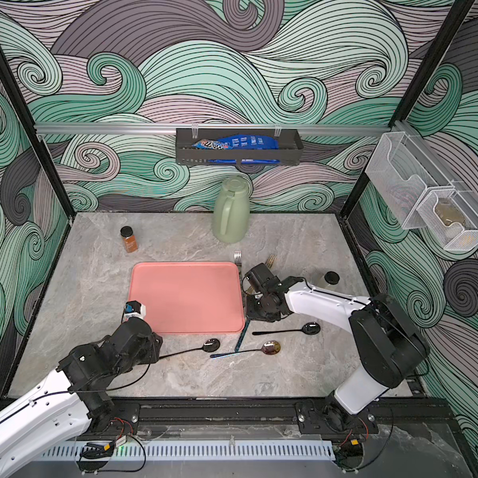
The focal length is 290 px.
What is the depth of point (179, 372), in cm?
82.8
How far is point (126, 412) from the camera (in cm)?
75.3
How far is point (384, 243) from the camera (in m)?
1.040
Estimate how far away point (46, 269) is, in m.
1.093
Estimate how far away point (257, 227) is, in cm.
119.7
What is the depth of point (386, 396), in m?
0.790
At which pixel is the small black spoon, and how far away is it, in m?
(310, 329), 0.873 m
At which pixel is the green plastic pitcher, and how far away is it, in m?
(232, 212), 0.977 m
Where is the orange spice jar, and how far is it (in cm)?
(130, 243), 106.3 cm
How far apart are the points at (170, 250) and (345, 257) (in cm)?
66.4
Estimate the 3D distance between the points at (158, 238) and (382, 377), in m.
0.857
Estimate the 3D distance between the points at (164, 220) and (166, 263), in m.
0.222
